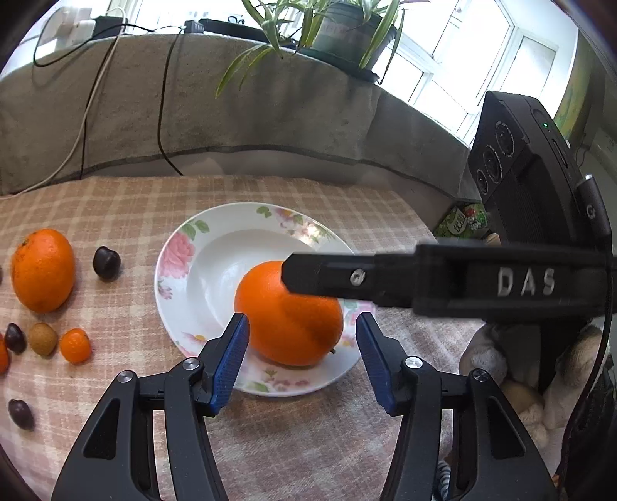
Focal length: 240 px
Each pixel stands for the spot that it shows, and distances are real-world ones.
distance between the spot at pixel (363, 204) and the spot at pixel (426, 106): 138.3 cm
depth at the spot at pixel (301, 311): 13.0 cm
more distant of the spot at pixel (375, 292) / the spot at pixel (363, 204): The spot at pixel (363, 204)
